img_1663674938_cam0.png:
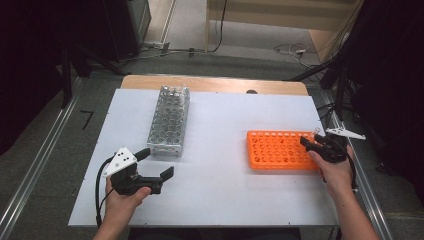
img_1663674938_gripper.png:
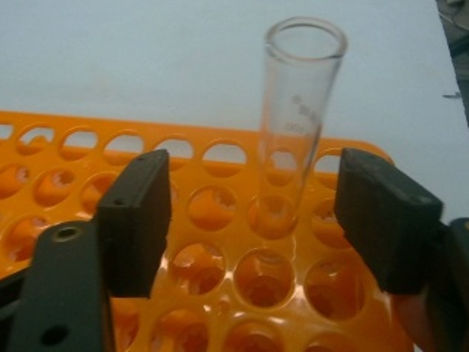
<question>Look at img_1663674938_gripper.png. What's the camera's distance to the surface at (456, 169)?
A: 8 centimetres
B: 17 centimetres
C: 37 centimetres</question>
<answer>B</answer>
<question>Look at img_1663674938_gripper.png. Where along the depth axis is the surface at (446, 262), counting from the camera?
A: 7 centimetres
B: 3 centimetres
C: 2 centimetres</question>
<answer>A</answer>
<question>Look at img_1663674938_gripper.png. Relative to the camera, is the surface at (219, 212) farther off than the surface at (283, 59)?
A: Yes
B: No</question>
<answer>A</answer>
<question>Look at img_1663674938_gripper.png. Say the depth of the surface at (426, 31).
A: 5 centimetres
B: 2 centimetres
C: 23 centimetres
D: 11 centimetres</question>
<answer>C</answer>
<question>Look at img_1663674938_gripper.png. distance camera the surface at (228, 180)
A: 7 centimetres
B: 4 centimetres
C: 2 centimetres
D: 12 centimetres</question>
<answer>D</answer>
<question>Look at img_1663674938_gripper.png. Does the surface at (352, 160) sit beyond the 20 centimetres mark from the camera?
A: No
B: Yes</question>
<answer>A</answer>
